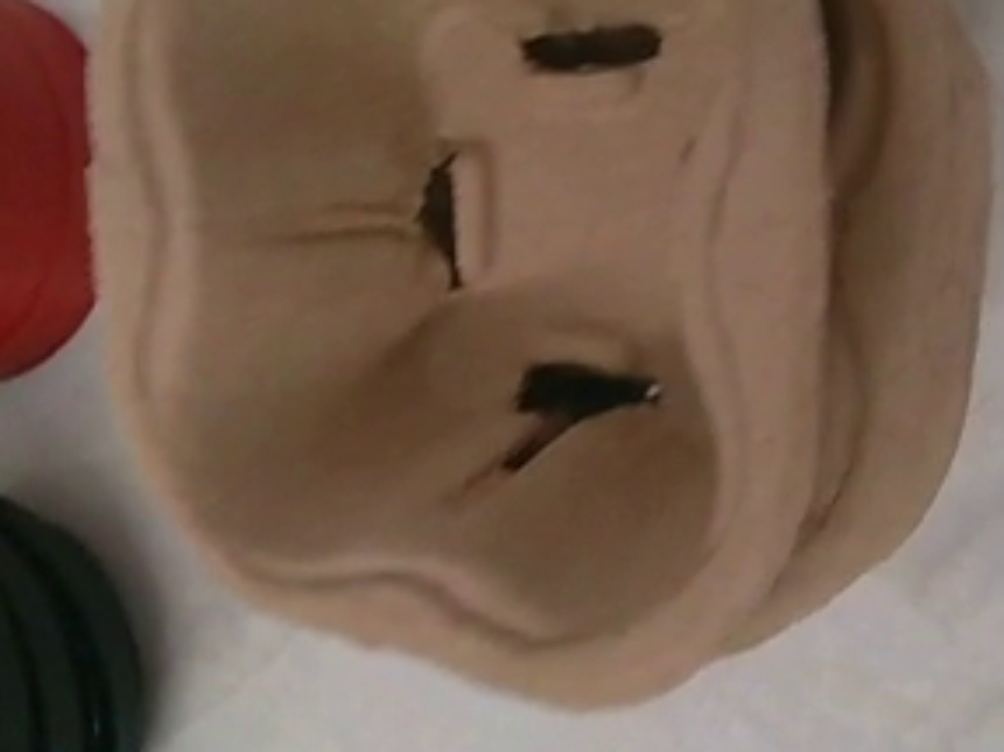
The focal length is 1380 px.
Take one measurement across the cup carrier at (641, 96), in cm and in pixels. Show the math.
Actual span ≈ 11.5 cm
Edges: (92, 96), (988, 96)
Span in pixels = 988 − 92 = 896 px
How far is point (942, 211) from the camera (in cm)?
16.0
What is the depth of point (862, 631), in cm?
24.4
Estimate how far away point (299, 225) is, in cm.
19.4
